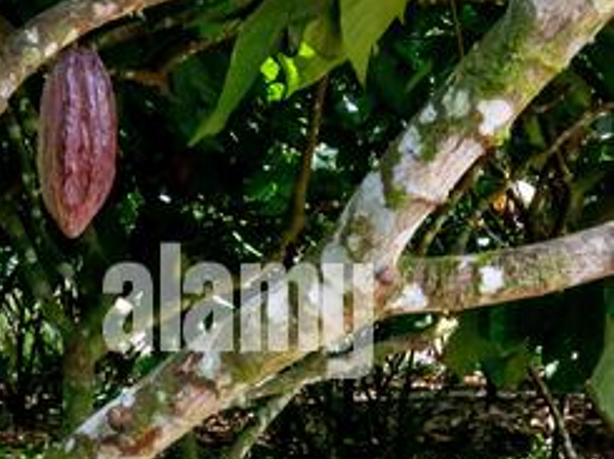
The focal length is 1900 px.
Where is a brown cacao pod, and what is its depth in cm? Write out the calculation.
Location: (76, 139)
Edges: (73, 237), (81, 48)
Span in the image = sqrt((81 - 73)^2 + (237 - 48)^2) = 189 px
Real span: about 18.5 cm
Distance = focal length * real span / span in the image = 1900 * 18.5 / 189 = 186.0 cm
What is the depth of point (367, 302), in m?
1.559
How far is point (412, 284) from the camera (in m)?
1.601
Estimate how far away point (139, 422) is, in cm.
154.5
